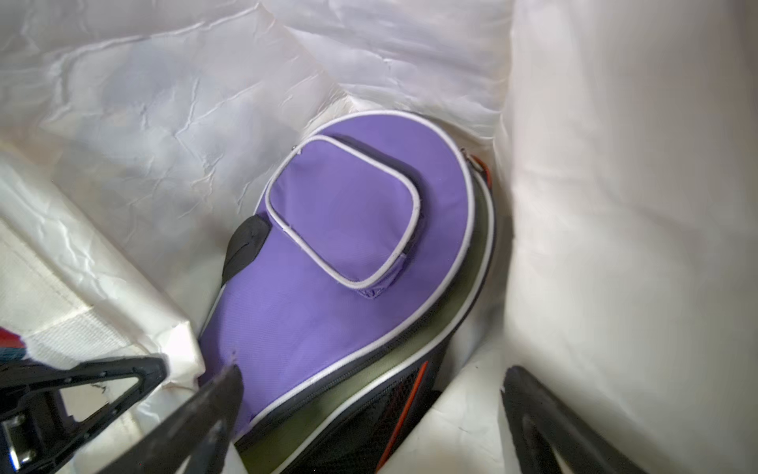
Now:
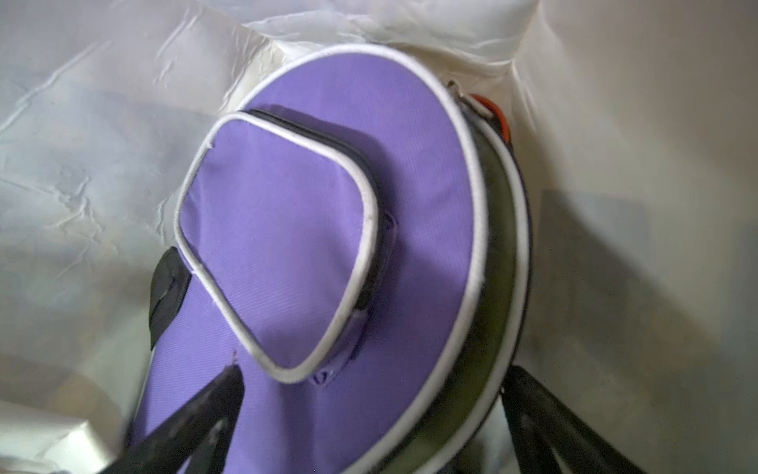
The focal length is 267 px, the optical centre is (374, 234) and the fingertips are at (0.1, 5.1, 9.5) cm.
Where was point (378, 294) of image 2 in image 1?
[412, 249]
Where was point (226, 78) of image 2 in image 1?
[315, 111]
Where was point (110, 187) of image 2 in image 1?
[229, 164]
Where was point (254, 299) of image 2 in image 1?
[330, 245]
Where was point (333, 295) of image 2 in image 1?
[389, 245]
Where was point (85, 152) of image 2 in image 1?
[230, 139]
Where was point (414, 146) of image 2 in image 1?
[439, 177]
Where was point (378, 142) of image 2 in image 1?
[419, 172]
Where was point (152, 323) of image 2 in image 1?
[228, 266]
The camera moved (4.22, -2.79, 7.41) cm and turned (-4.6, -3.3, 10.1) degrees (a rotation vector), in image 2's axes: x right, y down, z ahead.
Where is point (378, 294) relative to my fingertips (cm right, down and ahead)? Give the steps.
Match in image 1: (412, 249)
Lens distortion: small
Without the rotation = (412, 249) rotated by (4.6, 3.3, -10.1) degrees = (428, 219)
Shift in y = 219 - 294 = -75 px
Pixels from centre = 219 - 234 = -15 px
Depth = (focal length * move down - pixels from centre * move ahead) / shift = (267 * (-2.79) - (-15) * 7.41) / (-75) = (-744.93 - (-111.15)) / (-75) = -633.78 / (-75) = 8.5 cm
Right of the camera = (x - centre x) * depth / focal length = (378 - 374) * 8.5 / 267 = 0.1 cm
Down from the camera = (y - centre y) * depth / focal length = (294 - 234) * 8.5 / 267 = 1.9 cm
From the fingertips = (right, down, depth) - fingertips = (0.1, 1.9, 8.5) - (0.1, 5.1, 9.5) = (0.0, -3.2, -1.0) cm
Between the fingers? no
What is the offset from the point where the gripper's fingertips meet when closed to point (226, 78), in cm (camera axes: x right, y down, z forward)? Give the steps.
Match in image 1: (315, 111)
Lens distortion: small
Without the rotation = (315, 111) rotated by (4.6, 3.3, -10.1) degrees = (306, 97)
Shift in x = 306 - 226 = 80 px
Pixels from centre = 306 - 374 = -68 px
Depth = (focal length * move right - pixels from centre * move ahead) / shift = (267 * 4.22 - (-68) * 7.41) / 80 = (1126.74 - (-503.88)) / 80 = 1630.62 / 80 = 20.4 cm
Right of the camera: about -11.4 cm
Down from the camera: about -11.2 cm
From the fingertips = (right, down, depth) - fingertips = (-11.4, -11.2, 20.4) - (0.1, 5.1, 9.5) = (-11.5, -16.3, 10.9) cm
Between the fingers? no
